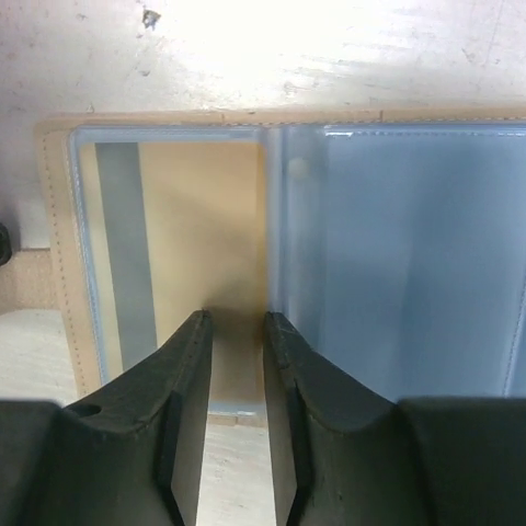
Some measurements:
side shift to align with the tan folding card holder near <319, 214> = Right 2.4 centimetres
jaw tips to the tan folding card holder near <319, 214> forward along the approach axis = 1.7 centimetres
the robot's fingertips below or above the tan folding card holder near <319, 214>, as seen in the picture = Below
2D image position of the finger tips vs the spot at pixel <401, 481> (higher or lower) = Higher
